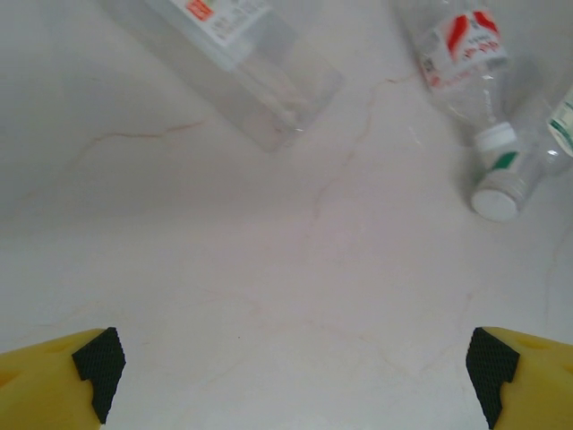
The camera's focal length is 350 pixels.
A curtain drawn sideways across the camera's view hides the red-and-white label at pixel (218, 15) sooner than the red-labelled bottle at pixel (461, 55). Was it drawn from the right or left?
left
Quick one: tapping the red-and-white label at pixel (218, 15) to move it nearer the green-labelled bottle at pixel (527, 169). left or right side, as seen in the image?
left
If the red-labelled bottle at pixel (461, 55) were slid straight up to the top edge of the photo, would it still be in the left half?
no
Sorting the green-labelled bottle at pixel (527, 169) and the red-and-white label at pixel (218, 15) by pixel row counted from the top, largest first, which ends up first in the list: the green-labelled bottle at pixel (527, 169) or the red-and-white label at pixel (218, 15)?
the green-labelled bottle
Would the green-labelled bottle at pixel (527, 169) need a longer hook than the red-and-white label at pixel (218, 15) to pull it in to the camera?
yes
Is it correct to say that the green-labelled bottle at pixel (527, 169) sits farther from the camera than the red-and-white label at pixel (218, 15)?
yes
